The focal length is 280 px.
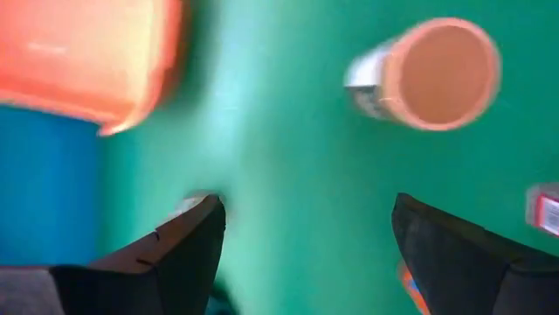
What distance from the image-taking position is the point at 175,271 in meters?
0.067

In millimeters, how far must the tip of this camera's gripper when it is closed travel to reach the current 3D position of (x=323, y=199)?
176

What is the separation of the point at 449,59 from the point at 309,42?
12.9 cm

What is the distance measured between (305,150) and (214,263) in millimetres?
190

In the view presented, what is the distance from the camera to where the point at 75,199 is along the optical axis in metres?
0.241

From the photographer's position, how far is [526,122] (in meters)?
0.267

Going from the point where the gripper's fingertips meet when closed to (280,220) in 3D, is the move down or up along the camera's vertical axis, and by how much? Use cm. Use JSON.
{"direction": "down", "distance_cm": 4.2}

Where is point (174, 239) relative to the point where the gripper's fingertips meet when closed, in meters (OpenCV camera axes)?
(-0.037, 0.000, -0.040)

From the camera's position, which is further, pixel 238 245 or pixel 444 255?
pixel 238 245

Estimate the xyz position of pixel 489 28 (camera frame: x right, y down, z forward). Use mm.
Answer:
(186, -118, 250)

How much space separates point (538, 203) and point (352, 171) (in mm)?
188

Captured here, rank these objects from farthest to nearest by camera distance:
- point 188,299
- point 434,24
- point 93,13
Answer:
point 93,13 > point 434,24 > point 188,299

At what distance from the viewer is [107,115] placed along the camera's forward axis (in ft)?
0.720

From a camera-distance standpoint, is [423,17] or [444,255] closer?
[444,255]

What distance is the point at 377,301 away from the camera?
306 mm

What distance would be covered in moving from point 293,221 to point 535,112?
10.02 inches

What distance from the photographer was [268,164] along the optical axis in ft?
0.899

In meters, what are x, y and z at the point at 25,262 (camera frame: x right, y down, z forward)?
(-0.261, 0.104, 0.286)

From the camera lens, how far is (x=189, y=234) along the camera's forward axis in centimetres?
7.4

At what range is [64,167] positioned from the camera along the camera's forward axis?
0.782 feet

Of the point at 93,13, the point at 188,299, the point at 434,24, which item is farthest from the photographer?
the point at 93,13

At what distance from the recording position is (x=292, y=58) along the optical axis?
25.5 centimetres

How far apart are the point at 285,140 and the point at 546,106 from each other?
249mm

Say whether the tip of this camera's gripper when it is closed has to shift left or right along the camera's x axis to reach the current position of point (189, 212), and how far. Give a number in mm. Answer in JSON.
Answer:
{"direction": "left", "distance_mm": 39}

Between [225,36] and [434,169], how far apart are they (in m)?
0.234

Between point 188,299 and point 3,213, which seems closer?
point 188,299

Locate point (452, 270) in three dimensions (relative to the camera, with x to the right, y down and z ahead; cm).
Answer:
(4.5, 2.9, 7.3)
